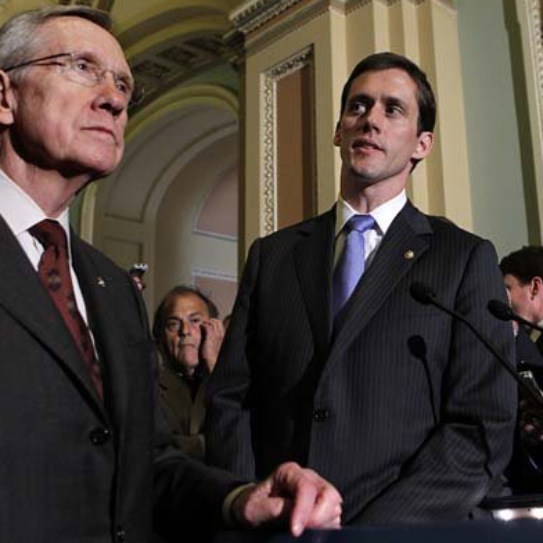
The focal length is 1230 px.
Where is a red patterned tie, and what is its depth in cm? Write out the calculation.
Location: (65, 291)
Endpoints: (42, 220), (100, 399)
Size in the image = √((100 - 42)² + (399 - 220)²) = 188 px
True size ≈ 26.8 cm
Depth = focal length × true size / size in the image = 1230 × 26.8 / 188 = 175.3 cm
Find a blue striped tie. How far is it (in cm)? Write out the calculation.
Location: (351, 261)
Endpoints: (334, 315), (363, 215)
Size in the image = √((363 - 334)² + (315 - 215)²) = 104 px
True size ≈ 18.7 cm
Depth = focal length × true size / size in the image = 1230 × 18.7 / 104 = 221.2 cm
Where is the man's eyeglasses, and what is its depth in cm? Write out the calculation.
Location: (86, 74)
Endpoints: (7, 67), (144, 92)
Size in the image = √((144 - 7)² + (92 - 67)²) = 139 px
True size ≈ 21.0 cm
Depth = focal length × true size / size in the image = 1230 × 21.0 / 139 = 185.8 cm
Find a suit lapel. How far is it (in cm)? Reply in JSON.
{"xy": [10, 273], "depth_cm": 164.5}
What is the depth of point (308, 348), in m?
2.10
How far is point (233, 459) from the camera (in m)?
2.05
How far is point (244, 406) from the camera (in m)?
2.16
